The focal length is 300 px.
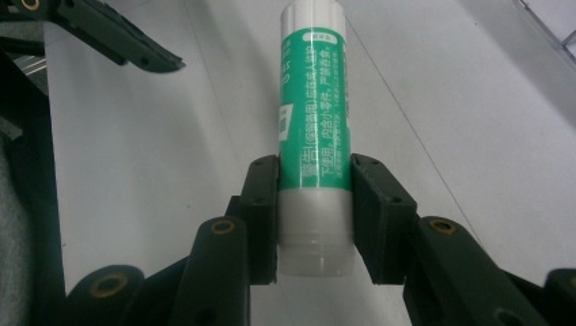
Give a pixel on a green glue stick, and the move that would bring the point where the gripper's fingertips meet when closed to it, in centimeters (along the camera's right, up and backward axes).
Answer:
(313,122), offset (-0.2, 1.9, 3.3)

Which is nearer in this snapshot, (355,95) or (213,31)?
(355,95)

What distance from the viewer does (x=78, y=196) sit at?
0.549 ft

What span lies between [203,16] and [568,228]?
0.227 m

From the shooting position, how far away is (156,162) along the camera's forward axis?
0.167m

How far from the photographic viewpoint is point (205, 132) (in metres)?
0.167

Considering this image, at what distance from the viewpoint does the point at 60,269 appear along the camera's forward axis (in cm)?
16.2

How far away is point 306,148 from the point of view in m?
0.079

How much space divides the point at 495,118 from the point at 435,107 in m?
0.028

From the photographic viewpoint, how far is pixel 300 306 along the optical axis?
13.3 centimetres

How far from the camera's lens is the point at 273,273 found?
0.073 m

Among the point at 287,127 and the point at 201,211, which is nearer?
the point at 287,127

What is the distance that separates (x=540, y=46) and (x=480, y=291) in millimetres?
166

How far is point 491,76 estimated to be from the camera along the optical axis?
15.2 cm

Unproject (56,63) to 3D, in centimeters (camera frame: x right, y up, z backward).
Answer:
(-15.8, 6.9, -20.1)

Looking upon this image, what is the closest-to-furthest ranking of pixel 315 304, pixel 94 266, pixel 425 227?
pixel 425 227, pixel 315 304, pixel 94 266

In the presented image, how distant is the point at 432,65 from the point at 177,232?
16.3 centimetres

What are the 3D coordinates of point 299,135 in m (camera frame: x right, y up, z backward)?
(0.003, 0.008, -0.080)
